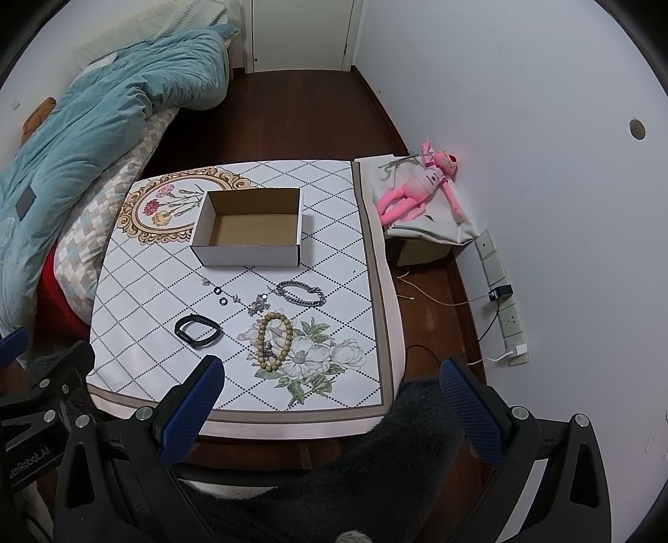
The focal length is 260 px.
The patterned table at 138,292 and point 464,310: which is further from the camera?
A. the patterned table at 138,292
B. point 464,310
B. point 464,310
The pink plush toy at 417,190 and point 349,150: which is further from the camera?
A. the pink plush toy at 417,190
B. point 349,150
B. point 349,150
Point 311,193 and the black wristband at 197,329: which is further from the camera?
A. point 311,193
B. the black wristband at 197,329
A. point 311,193
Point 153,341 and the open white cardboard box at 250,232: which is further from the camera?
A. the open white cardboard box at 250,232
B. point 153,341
A. the open white cardboard box at 250,232
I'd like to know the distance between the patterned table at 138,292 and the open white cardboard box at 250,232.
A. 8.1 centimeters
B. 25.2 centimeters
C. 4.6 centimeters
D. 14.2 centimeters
B. 25.2 centimeters
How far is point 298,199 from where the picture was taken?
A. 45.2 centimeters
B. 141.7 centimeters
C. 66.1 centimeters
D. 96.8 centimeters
A. 45.2 centimeters
